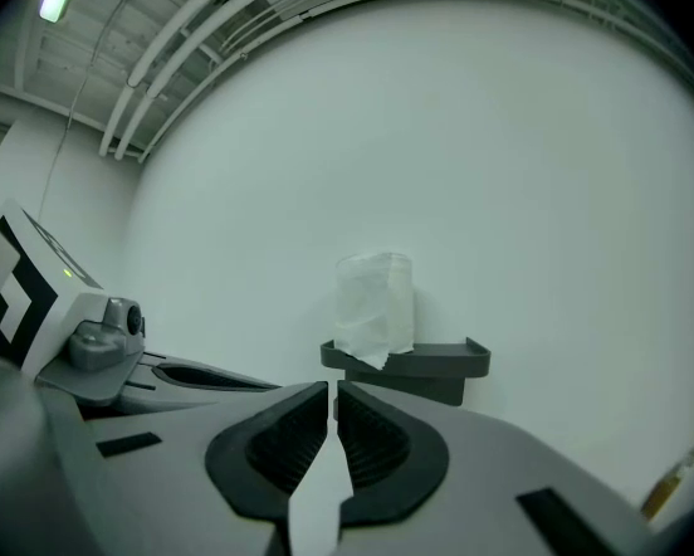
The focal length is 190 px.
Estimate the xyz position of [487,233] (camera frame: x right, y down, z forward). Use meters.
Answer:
(0.201, -0.065, 0.240)

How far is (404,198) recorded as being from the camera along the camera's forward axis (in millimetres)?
287

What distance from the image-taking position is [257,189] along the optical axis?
40.5cm

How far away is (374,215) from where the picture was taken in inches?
11.78

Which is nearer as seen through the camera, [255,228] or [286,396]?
[286,396]

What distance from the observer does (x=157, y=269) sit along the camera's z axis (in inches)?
22.51

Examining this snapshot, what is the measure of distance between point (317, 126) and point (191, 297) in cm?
56.2

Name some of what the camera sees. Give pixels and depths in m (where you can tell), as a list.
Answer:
- roll (376,300)
- holder (421,361): 0.158 m

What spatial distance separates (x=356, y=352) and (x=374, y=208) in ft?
0.751

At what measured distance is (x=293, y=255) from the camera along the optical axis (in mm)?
338

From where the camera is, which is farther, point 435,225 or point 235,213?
point 235,213

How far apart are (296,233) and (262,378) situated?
0.953 feet

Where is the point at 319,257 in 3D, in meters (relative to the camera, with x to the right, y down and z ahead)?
(-0.046, -0.036, 0.320)

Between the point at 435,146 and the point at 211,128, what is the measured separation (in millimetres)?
945

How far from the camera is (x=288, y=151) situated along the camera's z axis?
390 mm

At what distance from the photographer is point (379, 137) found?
12.54 inches

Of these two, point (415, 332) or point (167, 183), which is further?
point (167, 183)

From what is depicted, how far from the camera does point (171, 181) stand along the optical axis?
686 mm
